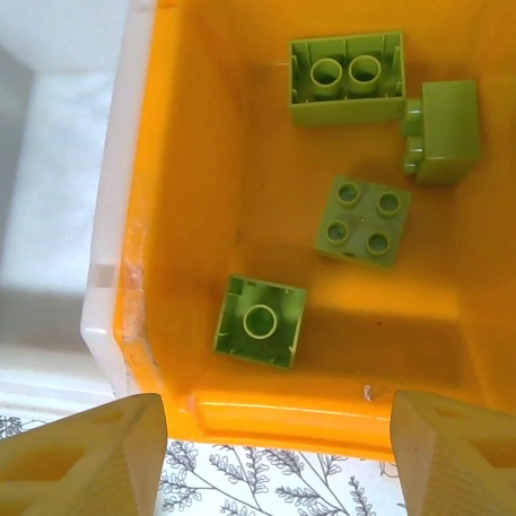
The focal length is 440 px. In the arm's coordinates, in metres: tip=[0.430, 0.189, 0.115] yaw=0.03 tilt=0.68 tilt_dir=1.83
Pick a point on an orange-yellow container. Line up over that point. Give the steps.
Orange-yellow container: at (471, 321)
Spot straight below the gripper: (307, 386)
Gap right in the picture: about 0.059 m
Gap up in the picture: about 0.021 m
Picture right, in the arm's axes = (cos(yaw), sin(yaw)) = (cos(0.03), sin(0.03)) = (1.000, 0.030)
Picture up, in the arm's axes = (-sin(yaw), cos(yaw)) = (-0.030, 1.000)
Move = gap right * picture right + gap up * picture up = 0.059 * (1.000, 0.030) + 0.021 * (-0.030, 1.000) = (0.058, 0.023) m
Goal = tip + move = (0.430, 0.189) + (0.058, 0.023) = (0.488, 0.212) m
Length of the move = sqrt(0.058^2 + 0.023^2) = 0.062 m
Lined up already (within 0.02 m)? 0.062 >= 0.02, so no
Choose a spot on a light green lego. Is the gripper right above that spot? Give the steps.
Light green lego: at (346, 78)
Spot straight below the gripper: (307, 386)
Gap right in the picture: about 0.019 m
Gap up in the picture: about 0.122 m
Picture right, in the arm's axes = (cos(yaw), sin(yaw)) = (cos(0.03), sin(0.03)) = (1.000, 0.030)
Picture up, in the arm's axes = (-sin(yaw), cos(yaw)) = (-0.030, 1.000)
Move = gap right * picture right + gap up * picture up = 0.019 * (1.000, 0.030) + 0.122 * (-0.030, 1.000) = (0.015, 0.123) m
Goal = tip + move = (0.430, 0.189) + (0.015, 0.123) = (0.445, 0.312) m
Length of the move = sqrt(0.015^2 + 0.123^2) = 0.124 m
Lined up (within 0.02 m)? 0.124 >= 0.02, so no
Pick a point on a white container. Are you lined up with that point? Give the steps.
White container: at (5, 47)
Spot straight below the gripper: (307, 386)
Gap right in the picture: about -0.144 m
Gap up in the picture: about 0.158 m
Picture right, in the arm's axes = (cos(yaw), sin(yaw)) = (cos(0.03), sin(0.03)) = (1.000, 0.030)
Picture up, in the arm's axes = (-sin(yaw), cos(yaw)) = (-0.030, 1.000)
Move = gap right * picture right + gap up * picture up = -0.144 * (1.000, 0.030) + 0.158 * (-0.030, 1.000) = (-0.149, 0.154) m
Goal = tip + move = (0.430, 0.189) + (-0.149, 0.154) = (0.281, 0.343) m
Length of the move = sqrt((-0.149)^2 + 0.154^2) = 0.214 m
Lined up (within 0.02 m)? 0.214 >= 0.02, so no
